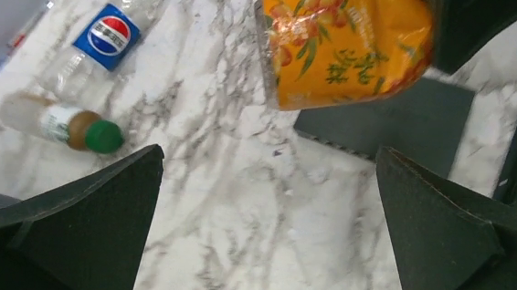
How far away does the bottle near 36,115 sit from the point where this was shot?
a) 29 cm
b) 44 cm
b)
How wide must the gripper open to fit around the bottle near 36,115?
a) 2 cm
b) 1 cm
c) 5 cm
c)
